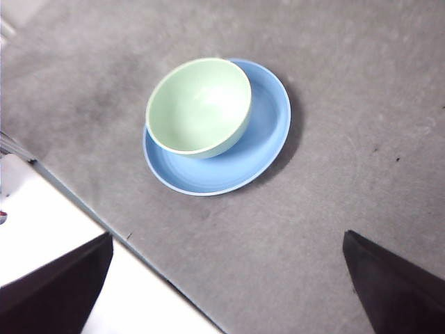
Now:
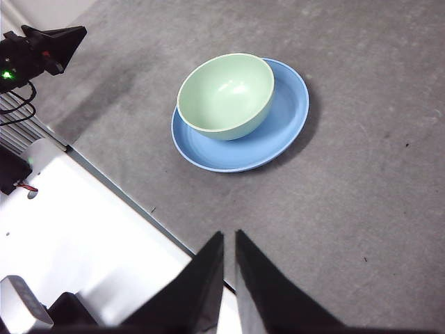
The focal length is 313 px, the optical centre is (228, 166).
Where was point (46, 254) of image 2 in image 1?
hidden
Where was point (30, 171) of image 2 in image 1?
[0, 192]
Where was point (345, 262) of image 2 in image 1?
[332, 294]
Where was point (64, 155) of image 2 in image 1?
[34, 174]
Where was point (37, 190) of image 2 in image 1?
[6, 214]
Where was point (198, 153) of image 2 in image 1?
[174, 171]
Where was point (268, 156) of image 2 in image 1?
[248, 175]
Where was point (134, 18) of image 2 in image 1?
[100, 10]
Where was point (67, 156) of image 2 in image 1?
[38, 175]
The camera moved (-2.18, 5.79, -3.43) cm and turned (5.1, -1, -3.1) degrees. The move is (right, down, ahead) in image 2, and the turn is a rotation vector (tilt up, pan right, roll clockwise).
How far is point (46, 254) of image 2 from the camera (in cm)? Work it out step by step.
Match in image 1: hidden, so can't triangulate
Depth by eye ~ 43.6 cm
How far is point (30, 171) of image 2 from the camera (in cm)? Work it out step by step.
Match in image 1: (0, 192)
Lens distortion: small
Without the rotation = (0, 192) rotated by (-5.1, 1, 3.1) degrees = (4, 208)
Shift in y = 208 - 171 = 37 px
Pixels from centre = 208 - 166 = 42 px
Depth = (focal length * move down - pixels from centre * move ahead) / shift = (313 * 5.79 - 42 * (-3.43)) / 37 = (1812.27 - (-144.06)) / 37 = 1956.33 / 37 = 52.9 cm
